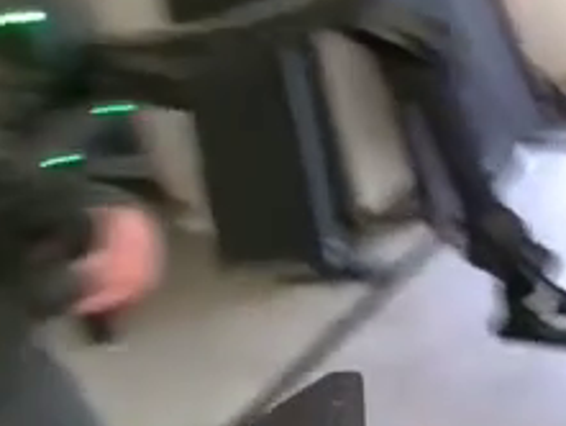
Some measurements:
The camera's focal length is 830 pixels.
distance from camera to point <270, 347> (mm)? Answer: 2740
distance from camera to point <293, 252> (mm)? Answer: 3214
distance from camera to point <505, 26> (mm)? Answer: 3665
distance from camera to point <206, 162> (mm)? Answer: 3269
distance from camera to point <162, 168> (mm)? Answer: 4096
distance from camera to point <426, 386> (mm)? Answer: 2291
